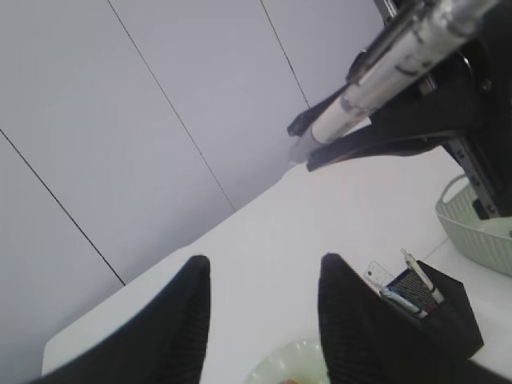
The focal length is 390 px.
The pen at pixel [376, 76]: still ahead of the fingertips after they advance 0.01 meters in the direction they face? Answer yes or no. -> yes
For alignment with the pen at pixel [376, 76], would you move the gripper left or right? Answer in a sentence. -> Pretty sure it's right.
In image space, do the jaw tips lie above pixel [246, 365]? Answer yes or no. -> Yes.
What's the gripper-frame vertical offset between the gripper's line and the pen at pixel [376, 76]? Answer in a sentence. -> Shift 0.058 meters up to line up.
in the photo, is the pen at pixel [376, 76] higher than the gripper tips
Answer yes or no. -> Yes.
